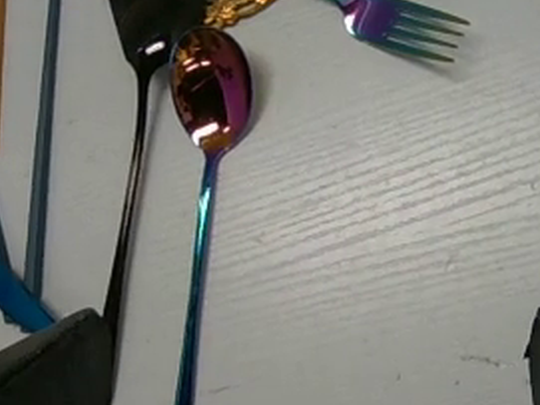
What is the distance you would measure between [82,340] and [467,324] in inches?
8.28

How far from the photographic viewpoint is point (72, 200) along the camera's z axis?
1.266 ft

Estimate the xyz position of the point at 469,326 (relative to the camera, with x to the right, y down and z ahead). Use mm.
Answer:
(82, 51, 312)

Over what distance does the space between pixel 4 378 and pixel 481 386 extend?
0.780 feet

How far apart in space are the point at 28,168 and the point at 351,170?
0.163 m

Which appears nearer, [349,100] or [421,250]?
[421,250]

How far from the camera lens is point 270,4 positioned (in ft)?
1.201

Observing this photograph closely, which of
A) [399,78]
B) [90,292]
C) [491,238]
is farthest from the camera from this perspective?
[90,292]

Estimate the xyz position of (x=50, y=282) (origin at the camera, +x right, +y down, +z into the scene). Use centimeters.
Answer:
(-10.4, 3.8, 38.3)

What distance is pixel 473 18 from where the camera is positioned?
33.2cm

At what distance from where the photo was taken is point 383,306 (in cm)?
32.6

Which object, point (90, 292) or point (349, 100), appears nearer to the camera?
point (349, 100)

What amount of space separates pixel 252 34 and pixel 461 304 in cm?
15.6

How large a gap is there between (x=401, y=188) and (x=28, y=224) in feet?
0.593

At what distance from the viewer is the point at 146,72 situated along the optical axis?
37.3 centimetres

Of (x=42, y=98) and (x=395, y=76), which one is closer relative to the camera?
(x=395, y=76)

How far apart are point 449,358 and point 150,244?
146 millimetres

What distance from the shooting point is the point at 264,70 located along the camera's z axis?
362 millimetres

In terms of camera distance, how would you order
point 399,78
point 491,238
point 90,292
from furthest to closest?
point 90,292, point 399,78, point 491,238

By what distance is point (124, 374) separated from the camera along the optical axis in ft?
1.188

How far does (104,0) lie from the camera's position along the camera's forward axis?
1.303 ft

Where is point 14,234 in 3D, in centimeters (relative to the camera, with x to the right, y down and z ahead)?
(-12.3, 1.6, 39.3)

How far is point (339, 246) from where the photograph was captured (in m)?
0.337
